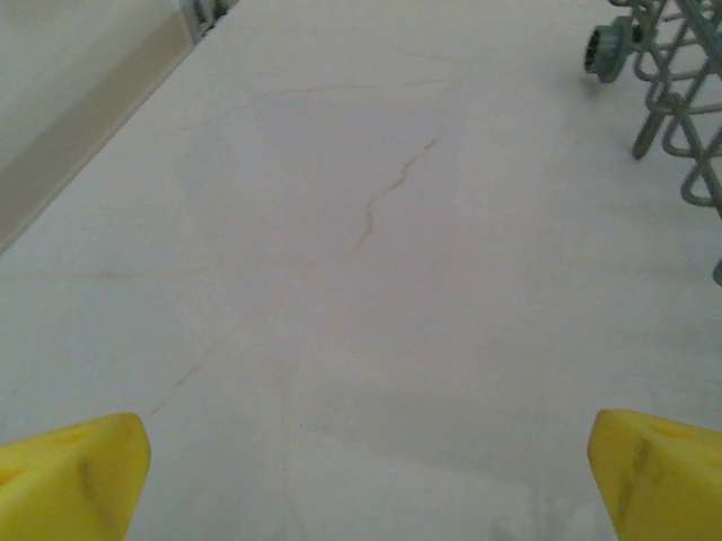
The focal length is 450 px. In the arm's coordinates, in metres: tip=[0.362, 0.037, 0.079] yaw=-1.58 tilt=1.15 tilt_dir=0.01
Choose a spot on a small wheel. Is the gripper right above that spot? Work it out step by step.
Small wheel: pixel (604, 51)
Going straight down, the gripper lands at: (377, 504)
Gap right in the image ≈ 0.142 m
Gap up in the image ≈ 0.236 m
Image right, in the arm's axes = (cos(yaw), sin(yaw)) = (cos(-1.58), sin(-1.58)) = (-0.009, -1.000)
Image up, in the arm's axes = (-sin(yaw), cos(yaw)) = (1.000, -0.009)
Move = gap right × image right + gap up × image up = 0.142 × (-0.009, -1.000) + 0.236 × (1.000, -0.009) = (0.235, -0.144) m
Target = tip + move = (0.362, 0.037) + (0.235, -0.144) = (0.597, -0.107) m
Length of the move = √(0.235² + (-0.144)²) = 0.276 m
Lined up (within 0.02 m)? 0.276 ≥ 0.02, so no
